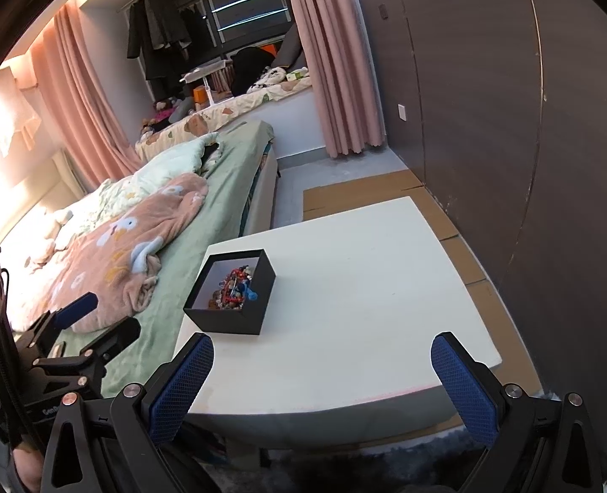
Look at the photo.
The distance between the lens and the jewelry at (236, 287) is 374 millimeters.
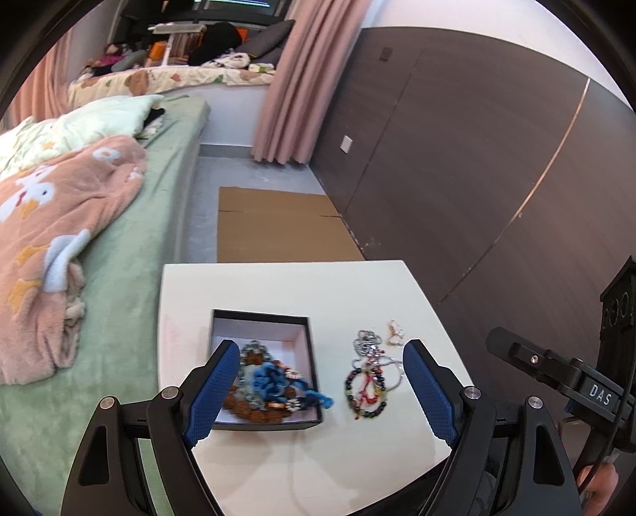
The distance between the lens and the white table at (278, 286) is 358 millimeters.
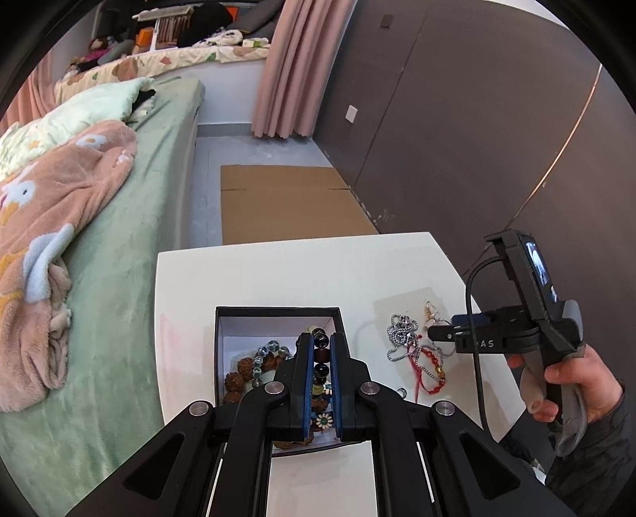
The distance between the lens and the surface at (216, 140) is 1348 millimeters.
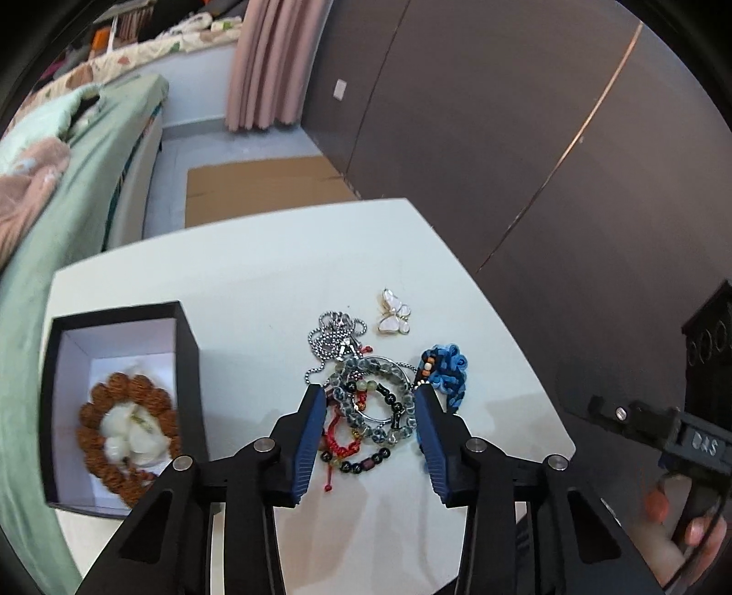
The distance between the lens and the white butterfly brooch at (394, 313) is 241 millimeters.
